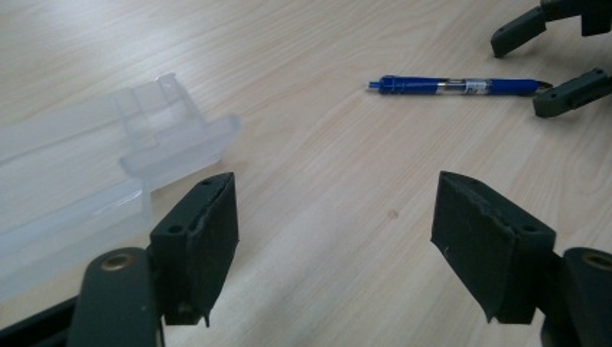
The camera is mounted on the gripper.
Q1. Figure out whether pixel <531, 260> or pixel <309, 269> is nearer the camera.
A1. Pixel <531, 260>

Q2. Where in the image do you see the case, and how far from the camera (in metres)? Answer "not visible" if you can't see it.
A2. <108, 166>, 0.19m

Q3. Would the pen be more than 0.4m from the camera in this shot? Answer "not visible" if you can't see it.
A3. No

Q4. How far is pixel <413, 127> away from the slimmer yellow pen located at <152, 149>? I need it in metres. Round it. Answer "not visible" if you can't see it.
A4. not visible

